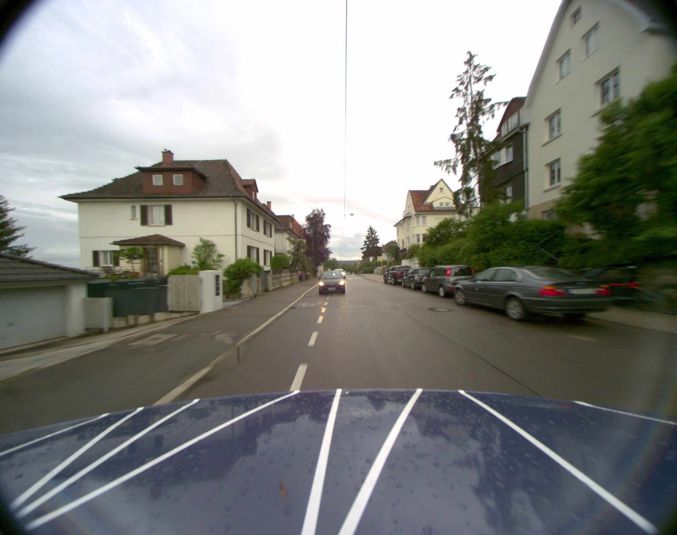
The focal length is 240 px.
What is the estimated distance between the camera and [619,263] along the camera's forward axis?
8285 millimetres

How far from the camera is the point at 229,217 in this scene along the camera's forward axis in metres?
18.6

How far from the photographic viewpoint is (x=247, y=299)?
12740mm

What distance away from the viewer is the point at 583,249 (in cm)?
1016

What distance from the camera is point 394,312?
8.42 meters

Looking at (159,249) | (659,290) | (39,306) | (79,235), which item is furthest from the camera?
(79,235)

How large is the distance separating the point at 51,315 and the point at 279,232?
88.7 ft

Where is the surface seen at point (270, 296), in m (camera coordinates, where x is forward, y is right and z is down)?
(13.76, -4.01, 1.55)

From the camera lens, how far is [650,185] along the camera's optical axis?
6.59 meters

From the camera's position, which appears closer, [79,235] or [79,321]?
[79,321]

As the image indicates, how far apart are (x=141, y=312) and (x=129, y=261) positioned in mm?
11036

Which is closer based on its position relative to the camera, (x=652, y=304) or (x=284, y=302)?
(x=652, y=304)

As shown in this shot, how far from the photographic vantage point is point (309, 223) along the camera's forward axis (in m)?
46.9

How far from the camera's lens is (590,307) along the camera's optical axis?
5.25m

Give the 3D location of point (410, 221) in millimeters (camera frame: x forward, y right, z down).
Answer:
(44254, 13210, -8962)

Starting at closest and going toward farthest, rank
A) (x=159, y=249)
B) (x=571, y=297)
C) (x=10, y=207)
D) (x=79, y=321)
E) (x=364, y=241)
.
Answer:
(x=571, y=297) → (x=79, y=321) → (x=159, y=249) → (x=10, y=207) → (x=364, y=241)

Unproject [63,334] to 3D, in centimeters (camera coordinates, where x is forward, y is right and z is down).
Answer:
(905, -1053, 246)

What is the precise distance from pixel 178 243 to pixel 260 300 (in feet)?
35.8

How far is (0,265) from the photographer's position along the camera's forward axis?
7854 millimetres

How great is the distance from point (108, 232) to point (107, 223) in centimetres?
72

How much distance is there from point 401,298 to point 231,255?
1356 centimetres

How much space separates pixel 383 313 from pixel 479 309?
137 inches

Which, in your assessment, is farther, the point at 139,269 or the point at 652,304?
the point at 139,269
